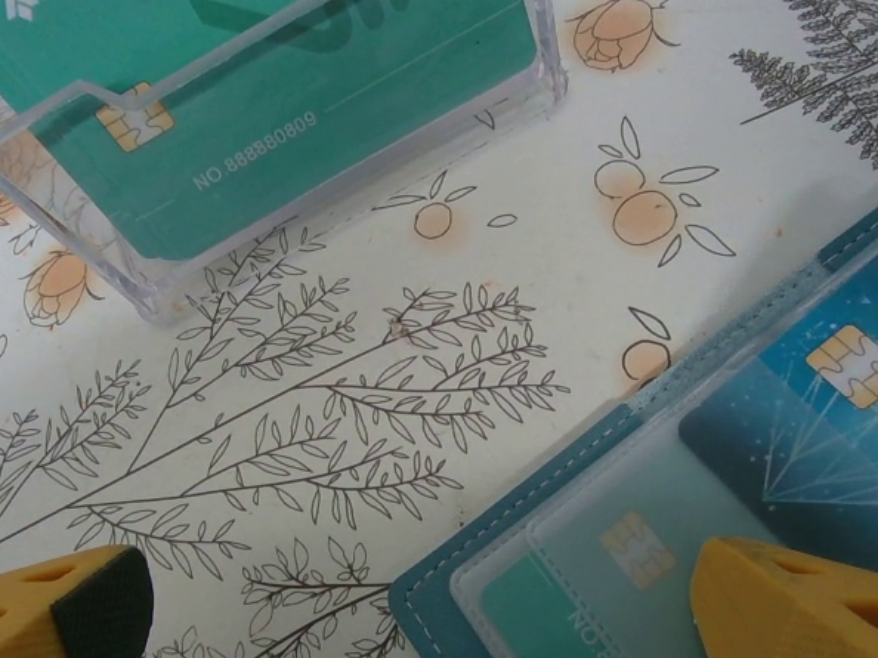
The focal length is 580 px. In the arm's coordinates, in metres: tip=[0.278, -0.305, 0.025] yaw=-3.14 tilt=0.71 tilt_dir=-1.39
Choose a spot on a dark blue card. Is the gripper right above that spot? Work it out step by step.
Dark blue card: at (800, 429)
Going straight down, the gripper lands at: (433, 562)
Error right in the image: about 0.064 m
Error up in the image: about 0.021 m
Image right, in the arm's axes = (cos(yaw), sin(yaw)) = (cos(-3.14), sin(-3.14)) = (-1.000, -0.002)
Image up, in the arm's axes = (-sin(yaw), cos(yaw)) = (0.002, -1.000)
Move = error right * image right + error up * image up = 0.064 * (-1.000, -0.002) + 0.021 * (0.002, -1.000) = (-0.064, -0.021) m
New position = tip + move = (0.278, -0.305) + (-0.064, -0.021) = (0.214, -0.326) m
Length of the move = sqrt((-0.064)^2 + (-0.021)^2) = 0.067 m
Lined up (within 0.02 m)? 0.067 >= 0.02, so no
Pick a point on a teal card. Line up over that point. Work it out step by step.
Teal card: at (563, 623)
Going straight down, the gripper lands at: (433, 562)
Error right in the image: about 0.023 m
Error up in the image: about -0.010 m
Image right, in the arm's axes = (cos(yaw), sin(yaw)) = (cos(-3.14), sin(-3.14)) = (-1.000, -0.002)
Image up, in the arm's axes = (-sin(yaw), cos(yaw)) = (0.002, -1.000)
Move = error right * image right + error up * image up = 0.023 * (-1.000, -0.002) + (-0.010) * (0.002, -1.000) = (-0.023, 0.010) m
New position = tip + move = (0.278, -0.305) + (-0.023, 0.010) = (0.255, -0.295) m
Length of the move = sqrt((-0.023)^2 + 0.010^2) = 0.025 m
Lined up before moving (within 0.02 m)? 0.025 >= 0.02, so no
